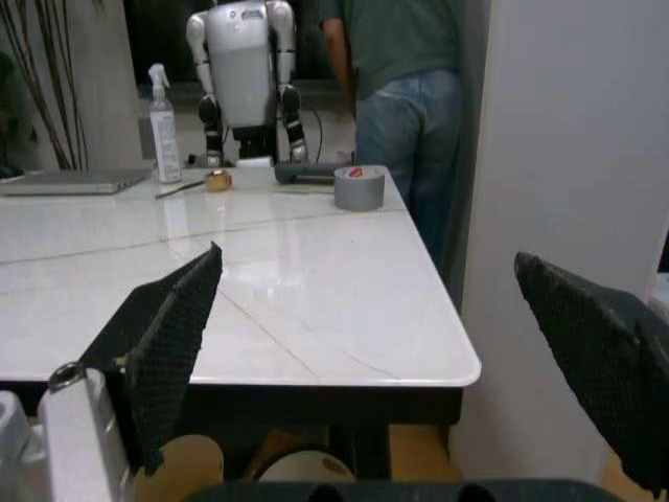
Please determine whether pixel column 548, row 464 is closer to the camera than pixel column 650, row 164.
no
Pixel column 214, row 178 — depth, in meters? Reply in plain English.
From the lens, pixel column 214, row 178 is about 0.794m away.
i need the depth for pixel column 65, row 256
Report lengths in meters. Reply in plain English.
The depth of pixel column 65, row 256 is 0.517m.
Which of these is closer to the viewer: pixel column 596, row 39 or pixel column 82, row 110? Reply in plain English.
For pixel column 596, row 39 versus pixel column 82, row 110, closer to the camera is pixel column 596, row 39.
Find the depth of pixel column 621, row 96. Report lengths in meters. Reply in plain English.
Pixel column 621, row 96 sits 0.616m from the camera.
